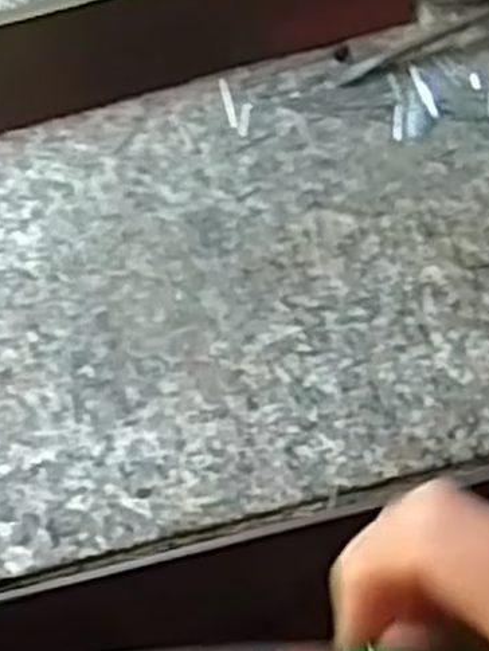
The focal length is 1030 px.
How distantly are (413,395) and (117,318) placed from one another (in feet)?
0.33

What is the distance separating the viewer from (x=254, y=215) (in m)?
0.37

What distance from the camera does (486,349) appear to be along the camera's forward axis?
0.35 meters

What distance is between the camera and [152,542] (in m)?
0.32

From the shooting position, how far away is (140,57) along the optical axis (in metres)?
0.38

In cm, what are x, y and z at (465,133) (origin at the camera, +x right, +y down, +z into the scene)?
(7.9, -6.9, 38.4)

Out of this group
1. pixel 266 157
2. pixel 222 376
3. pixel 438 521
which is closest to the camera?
pixel 438 521

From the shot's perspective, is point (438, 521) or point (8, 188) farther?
point (8, 188)

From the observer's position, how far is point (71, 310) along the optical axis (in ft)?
1.14

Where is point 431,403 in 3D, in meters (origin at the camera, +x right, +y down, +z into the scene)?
(0.061, 0.026, 0.343)

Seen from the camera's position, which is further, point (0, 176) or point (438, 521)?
point (0, 176)

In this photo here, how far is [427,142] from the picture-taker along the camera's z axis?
38.2 centimetres

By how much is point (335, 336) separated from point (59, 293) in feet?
0.31

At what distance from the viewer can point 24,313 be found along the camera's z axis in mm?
345

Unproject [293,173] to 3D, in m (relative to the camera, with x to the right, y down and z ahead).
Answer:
(0.017, -0.054, 0.374)

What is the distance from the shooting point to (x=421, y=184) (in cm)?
37.4

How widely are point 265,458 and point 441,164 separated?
0.419ft

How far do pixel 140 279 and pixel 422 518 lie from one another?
170 millimetres

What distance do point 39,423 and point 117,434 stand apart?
2.6 cm

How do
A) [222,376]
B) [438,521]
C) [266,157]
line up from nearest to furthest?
[438,521], [222,376], [266,157]

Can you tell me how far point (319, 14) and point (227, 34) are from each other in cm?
3.5

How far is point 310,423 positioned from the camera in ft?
1.11
